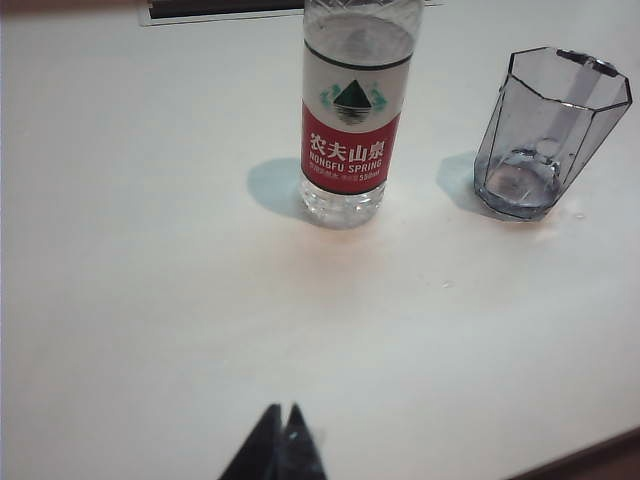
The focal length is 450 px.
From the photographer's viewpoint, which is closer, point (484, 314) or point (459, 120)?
point (484, 314)

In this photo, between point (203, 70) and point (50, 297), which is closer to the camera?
point (50, 297)

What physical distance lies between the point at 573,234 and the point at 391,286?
15.4 centimetres

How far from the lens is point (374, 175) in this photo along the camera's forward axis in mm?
306

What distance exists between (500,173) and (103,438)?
30.4cm

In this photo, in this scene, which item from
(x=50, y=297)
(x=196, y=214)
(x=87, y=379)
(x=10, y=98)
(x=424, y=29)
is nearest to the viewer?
(x=87, y=379)

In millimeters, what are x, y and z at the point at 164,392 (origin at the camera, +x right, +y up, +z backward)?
(-89, -82, -247)

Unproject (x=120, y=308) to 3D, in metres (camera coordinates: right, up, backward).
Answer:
(-0.128, -0.041, -0.280)

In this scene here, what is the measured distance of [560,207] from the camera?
36.6 centimetres

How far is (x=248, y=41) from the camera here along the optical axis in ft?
1.72

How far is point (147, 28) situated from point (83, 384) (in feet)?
1.43

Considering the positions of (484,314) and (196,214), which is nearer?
(484,314)

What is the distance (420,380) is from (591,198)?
0.23 meters

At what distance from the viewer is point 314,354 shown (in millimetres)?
267

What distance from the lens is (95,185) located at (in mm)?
350

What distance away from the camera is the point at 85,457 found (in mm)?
223

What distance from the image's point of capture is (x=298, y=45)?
525mm

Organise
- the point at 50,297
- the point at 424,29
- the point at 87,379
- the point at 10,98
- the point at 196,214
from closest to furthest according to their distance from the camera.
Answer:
the point at 87,379 < the point at 50,297 < the point at 196,214 < the point at 10,98 < the point at 424,29

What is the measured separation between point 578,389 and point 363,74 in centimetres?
21.6

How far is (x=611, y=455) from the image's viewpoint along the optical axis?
0.811 ft

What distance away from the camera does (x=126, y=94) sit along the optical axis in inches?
17.17

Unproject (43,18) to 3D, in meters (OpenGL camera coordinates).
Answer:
(-0.334, 0.261, -0.531)

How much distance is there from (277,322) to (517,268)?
0.17m
